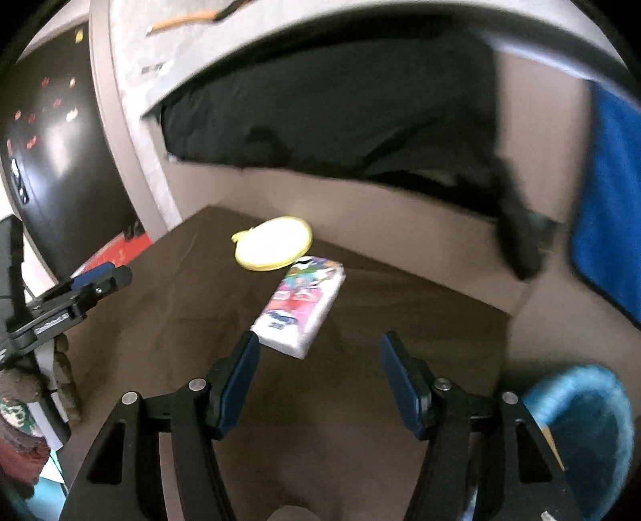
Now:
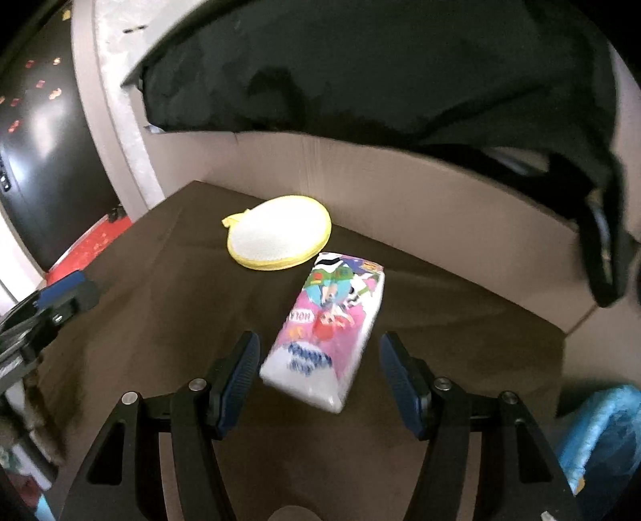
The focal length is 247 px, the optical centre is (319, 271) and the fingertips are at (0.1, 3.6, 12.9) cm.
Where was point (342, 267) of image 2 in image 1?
[312, 265]
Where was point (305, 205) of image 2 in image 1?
[293, 223]
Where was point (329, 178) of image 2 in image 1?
[308, 203]
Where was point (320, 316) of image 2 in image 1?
[292, 295]
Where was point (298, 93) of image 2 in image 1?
[281, 144]
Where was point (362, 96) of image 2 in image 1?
[321, 145]
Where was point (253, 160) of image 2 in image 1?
[255, 189]
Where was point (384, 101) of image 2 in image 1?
[335, 148]
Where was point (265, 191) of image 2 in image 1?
[264, 213]
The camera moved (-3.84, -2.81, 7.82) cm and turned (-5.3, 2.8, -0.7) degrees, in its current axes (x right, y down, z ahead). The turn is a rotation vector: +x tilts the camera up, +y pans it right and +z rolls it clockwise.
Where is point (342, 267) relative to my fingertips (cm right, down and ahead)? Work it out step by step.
In image 1: (312, 265)
Lens distortion: small
Without the rotation = (312, 265) rotated by (5.3, -2.8, 0.7) degrees = (300, 242)
Shift in x = 300 - 342 = -42 px
Pixels from centre = 300 - 319 = -19 px
Depth = (focal length * move right - pixels from centre * move ahead) / shift = (247 * (-3.84) - (-19) * 7.82) / (-42) = (-948.48 - (-148.58)) / (-42) = -799.9 / (-42) = 19.0 cm
Right of the camera = (x - centre x) * depth / focal length = (342 - 319) * 19.0 / 247 = 1.8 cm
Down from the camera = (y - centre y) * depth / focal length = (267 - 271) * 19.0 / 247 = -0.3 cm
Offset = (right, down, depth) - fingertips = (1.8, -0.3, 19.0) - (0.1, 3.6, 12.9) = (1.7, -3.9, 6.1) cm
Would closing now pinch that exact spot? no
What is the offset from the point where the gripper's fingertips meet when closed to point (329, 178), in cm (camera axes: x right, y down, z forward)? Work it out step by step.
In image 1: (308, 203)
Lens distortion: small
Without the rotation = (308, 203) rotated by (5.3, -2.8, 0.7) degrees = (296, 177)
Shift in x = 296 - 329 = -33 px
Pixels from centre = 296 - 319 = -23 px
Depth = (focal length * move right - pixels from centre * move ahead) / shift = (247 * (-3.84) - (-23) * 7.82) / (-33) = (-948.48 - (-179.86)) / (-33) = -768.62 / (-33) = 23.3 cm
Right of the camera ~ 1.0 cm
Down from the camera ~ -9.2 cm
Offset = (right, down, depth) - fingertips = (1.0, -9.2, 23.3) - (0.1, 3.6, 12.9) = (0.9, -12.8, 10.4) cm
Would closing now pinch that exact spot? no
